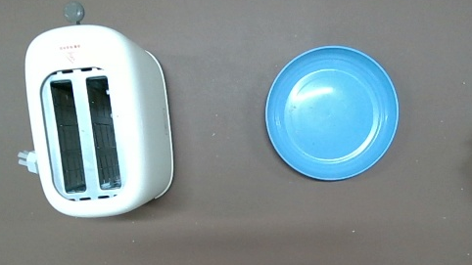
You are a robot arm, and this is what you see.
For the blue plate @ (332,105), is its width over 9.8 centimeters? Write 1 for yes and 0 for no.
1
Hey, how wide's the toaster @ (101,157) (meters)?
0.183 meters
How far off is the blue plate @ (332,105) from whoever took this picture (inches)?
22.8 inches
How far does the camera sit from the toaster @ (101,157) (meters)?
0.445 meters
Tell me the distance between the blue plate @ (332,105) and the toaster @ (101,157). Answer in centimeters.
34.1 centimeters
